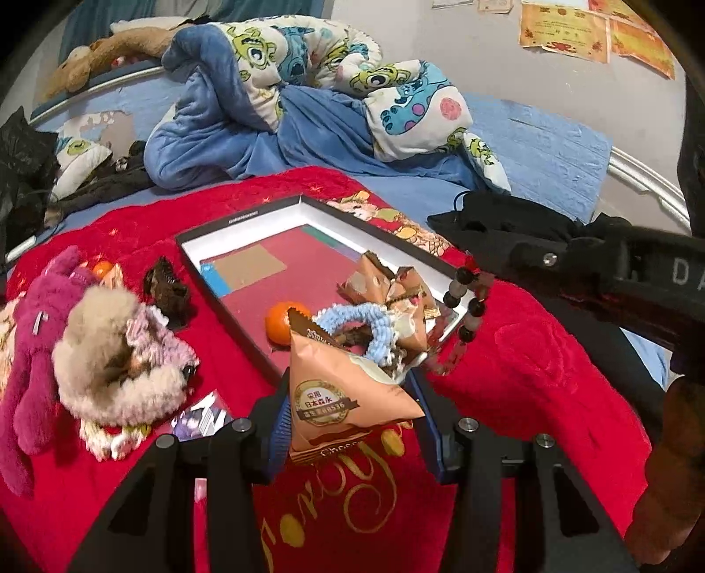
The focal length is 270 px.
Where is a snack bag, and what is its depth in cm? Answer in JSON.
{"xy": [341, 395], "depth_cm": 8.3}
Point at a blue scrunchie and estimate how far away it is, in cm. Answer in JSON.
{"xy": [331, 319], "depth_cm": 19.8}
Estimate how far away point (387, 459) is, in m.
0.154
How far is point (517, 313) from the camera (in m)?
0.279
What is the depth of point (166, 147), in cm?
49.8
